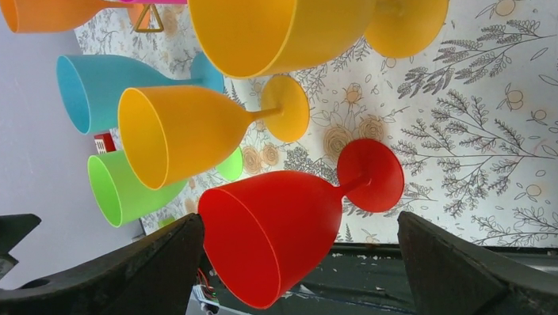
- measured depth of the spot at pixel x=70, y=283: 7.4 centimeters.
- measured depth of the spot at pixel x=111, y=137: 80.3 centimeters.
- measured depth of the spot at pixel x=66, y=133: 83.2 centimeters.
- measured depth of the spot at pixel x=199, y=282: 64.8 centimeters.
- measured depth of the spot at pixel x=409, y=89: 28.3 centimeters.
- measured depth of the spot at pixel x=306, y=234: 21.3 centimeters.
